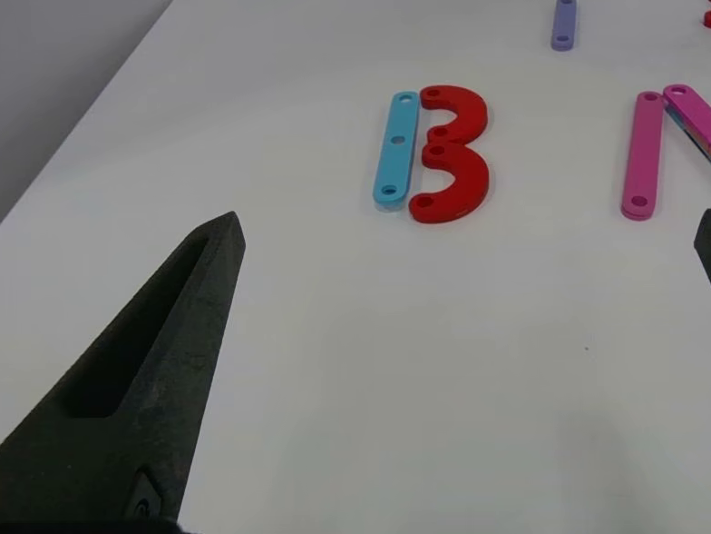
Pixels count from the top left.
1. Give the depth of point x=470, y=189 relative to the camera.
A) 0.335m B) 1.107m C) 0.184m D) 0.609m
A) 0.335m
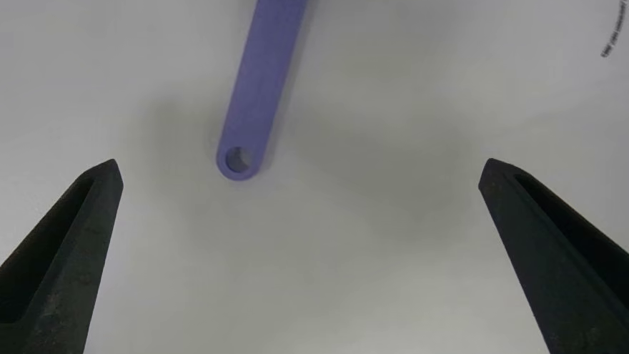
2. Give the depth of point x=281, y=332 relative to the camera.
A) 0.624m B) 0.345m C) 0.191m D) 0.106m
C) 0.191m
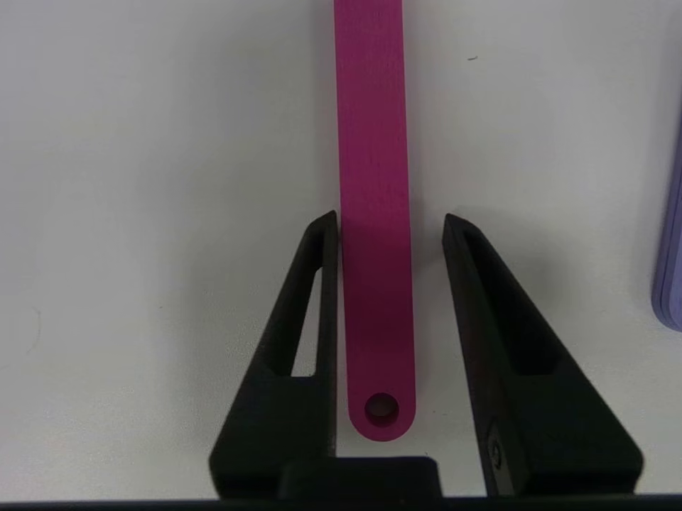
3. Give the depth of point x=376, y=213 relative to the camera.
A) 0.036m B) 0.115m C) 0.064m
B) 0.115m
